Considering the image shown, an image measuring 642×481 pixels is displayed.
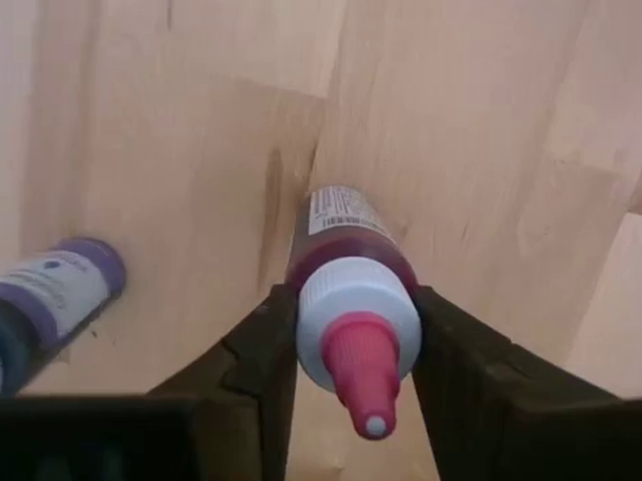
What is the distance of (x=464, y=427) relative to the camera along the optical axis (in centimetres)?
7.4

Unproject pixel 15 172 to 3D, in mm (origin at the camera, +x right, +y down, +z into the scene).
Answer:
(-127, -28, 178)

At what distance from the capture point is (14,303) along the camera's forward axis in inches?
4.98

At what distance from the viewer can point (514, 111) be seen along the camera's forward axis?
0.589 feet

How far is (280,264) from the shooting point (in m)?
0.191

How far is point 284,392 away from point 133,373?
151 mm

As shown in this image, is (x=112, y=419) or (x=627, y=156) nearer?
(x=112, y=419)

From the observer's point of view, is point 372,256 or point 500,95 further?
point 500,95

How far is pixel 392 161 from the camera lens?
183 mm

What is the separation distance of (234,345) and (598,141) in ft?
0.594

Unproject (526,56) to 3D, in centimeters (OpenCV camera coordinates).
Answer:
(8.2, -7.4, 17.5)

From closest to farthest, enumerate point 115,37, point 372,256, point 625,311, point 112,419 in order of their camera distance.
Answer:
point 112,419
point 372,256
point 115,37
point 625,311

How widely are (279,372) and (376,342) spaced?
20mm

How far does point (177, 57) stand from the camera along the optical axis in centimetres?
17.0

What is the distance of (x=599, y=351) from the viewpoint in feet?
0.678

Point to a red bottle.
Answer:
[350, 308]

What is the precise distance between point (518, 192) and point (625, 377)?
0.110 metres

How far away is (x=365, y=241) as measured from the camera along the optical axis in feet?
0.348

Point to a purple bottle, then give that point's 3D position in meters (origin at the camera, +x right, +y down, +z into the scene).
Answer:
[7, 308], at (-0.090, 0.020, 0.123)
